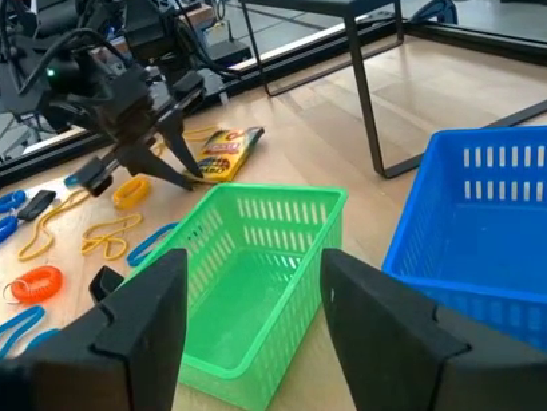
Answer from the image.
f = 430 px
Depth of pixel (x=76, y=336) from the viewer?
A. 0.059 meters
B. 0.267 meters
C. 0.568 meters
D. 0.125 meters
A
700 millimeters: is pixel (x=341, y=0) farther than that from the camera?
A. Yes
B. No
B
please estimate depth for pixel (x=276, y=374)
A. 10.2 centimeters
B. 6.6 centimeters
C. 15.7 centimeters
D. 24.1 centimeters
D
